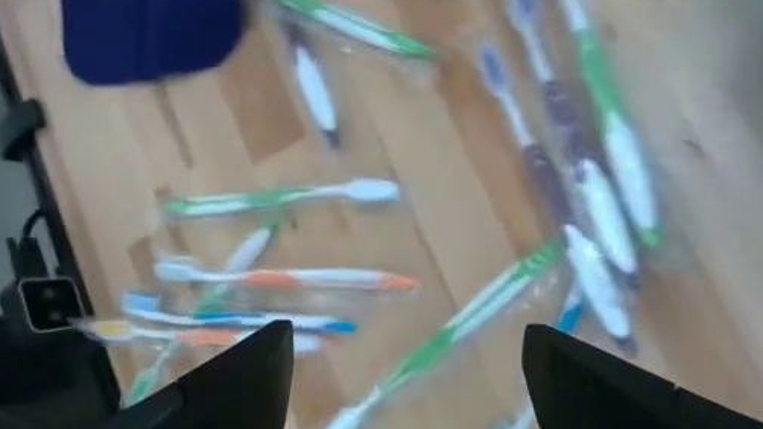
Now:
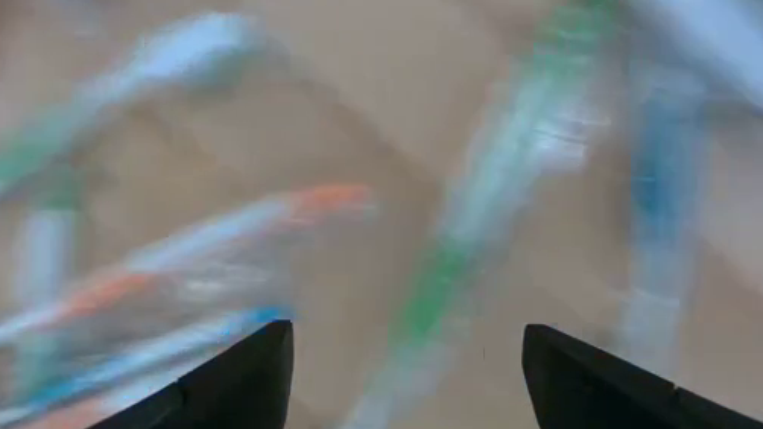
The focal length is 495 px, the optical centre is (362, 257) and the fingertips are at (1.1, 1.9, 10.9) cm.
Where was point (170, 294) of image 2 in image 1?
[300, 294]
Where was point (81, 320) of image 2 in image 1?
[247, 286]
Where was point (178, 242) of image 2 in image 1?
[316, 271]
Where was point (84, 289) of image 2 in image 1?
[257, 273]
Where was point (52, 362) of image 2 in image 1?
[219, 301]
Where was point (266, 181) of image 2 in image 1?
[373, 261]
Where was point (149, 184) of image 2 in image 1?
[317, 238]
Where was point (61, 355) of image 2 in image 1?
[226, 299]
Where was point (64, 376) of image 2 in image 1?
[221, 311]
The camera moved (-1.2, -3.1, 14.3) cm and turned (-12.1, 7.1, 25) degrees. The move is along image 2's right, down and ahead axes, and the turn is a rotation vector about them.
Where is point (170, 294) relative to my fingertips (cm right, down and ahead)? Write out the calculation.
Match in image 1: (300, 294)
Lens distortion: small
With the camera's turn undone = (300, 294) rotated by (12.1, -7.1, -25) degrees = (237, 229)
Parallax in x = 237 - 170 = 67 px
Pixels from centre = 237 - 362 = -125 px
Depth = (focal length × move right - pixels from centre × move ahead) / parallax = (495 × (-1.2) - (-125) × 14.3) / 67 = (-594 - (-1787.5)) / 67 = 1193.5 / 67 = 17.8 cm
Right of the camera = (x - centre x) × depth / focal length = (170 - 362) × 17.8 / 495 = -6.9 cm
Down from the camera = (y - centre y) × depth / focal length = (294 - 257) × 17.8 / 495 = 1.3 cm
From the fingertips = (right, down, depth) - fingertips = (-6.9, 1.3, 17.8) - (1.1, 1.9, 10.9) = (-8.0, -0.6, 6.9) cm
If I closed now, would that point be between the fingertips? no
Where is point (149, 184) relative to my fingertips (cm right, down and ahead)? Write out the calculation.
Match in image 1: (317, 238)
Lens distortion: small
With the camera's turn undone = (317, 238) rotated by (12.1, -7.1, -25) degrees = (227, 168)
Parallax in x = 227 - 149 = 78 px
Pixels from centre = 227 - 362 = -135 px
Depth = (focal length × move right - pixels from centre × move ahead) / parallax = (495 × (-1.2) - (-135) × 14.3) / 78 = (-594 - (-1930.5)) / 78 = 1336.5 / 78 = 17.1 cm
Right of the camera = (x - centre x) × depth / focal length = (149 - 362) × 17.1 / 495 = -7.4 cm
Down from the camera = (y - centre y) × depth / focal length = (184 - 257) × 17.1 / 495 = -2.5 cm
From the fingertips = (right, down, depth) - fingertips = (-7.4, -2.5, 17.1) - (1.1, 1.9, 10.9) = (-8.5, -4.4, 6.2) cm
If I closed now, would that point be between the fingertips? no
